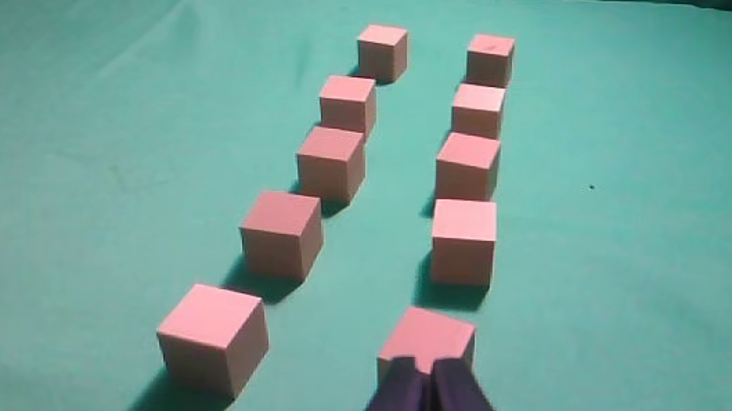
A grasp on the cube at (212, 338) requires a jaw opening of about 4cm.
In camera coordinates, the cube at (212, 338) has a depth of 26cm.
